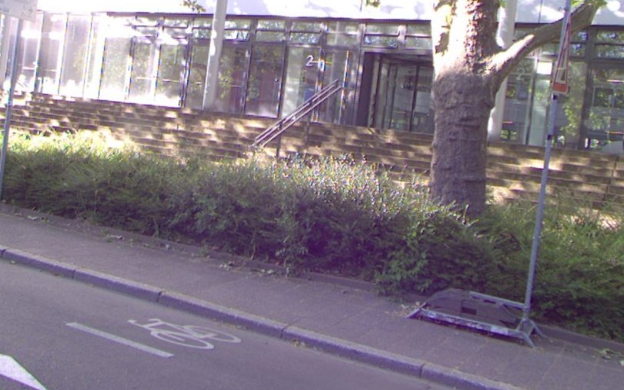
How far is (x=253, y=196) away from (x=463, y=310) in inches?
130

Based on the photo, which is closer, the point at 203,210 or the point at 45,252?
the point at 45,252

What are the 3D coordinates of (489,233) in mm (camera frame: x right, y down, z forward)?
(1941, 400, 8792)

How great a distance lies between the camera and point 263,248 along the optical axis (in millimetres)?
9318

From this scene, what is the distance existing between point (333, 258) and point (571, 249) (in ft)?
8.35

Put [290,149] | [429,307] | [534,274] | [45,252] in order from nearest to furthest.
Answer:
[534,274] < [429,307] < [45,252] < [290,149]

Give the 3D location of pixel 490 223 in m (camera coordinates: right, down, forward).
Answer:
(1.96, 0.28, 8.79)

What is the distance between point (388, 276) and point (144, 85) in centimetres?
2206

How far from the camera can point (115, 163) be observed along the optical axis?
11124 mm

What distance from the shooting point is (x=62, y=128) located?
64.8ft

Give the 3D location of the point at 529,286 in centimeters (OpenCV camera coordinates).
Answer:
(214, 86, 798)

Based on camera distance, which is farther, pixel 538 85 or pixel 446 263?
pixel 538 85

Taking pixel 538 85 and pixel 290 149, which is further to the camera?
pixel 538 85

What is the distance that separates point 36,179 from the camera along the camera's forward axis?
1103 cm

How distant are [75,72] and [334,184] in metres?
32.1

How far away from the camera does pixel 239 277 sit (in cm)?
870

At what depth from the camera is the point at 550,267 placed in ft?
27.0

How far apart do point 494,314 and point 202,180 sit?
376 cm

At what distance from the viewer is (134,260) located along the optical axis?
28.7 ft

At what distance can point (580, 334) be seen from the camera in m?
7.77

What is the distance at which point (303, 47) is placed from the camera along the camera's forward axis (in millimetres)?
23512

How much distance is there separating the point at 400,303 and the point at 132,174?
4.51m

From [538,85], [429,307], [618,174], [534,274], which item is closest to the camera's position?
[534,274]
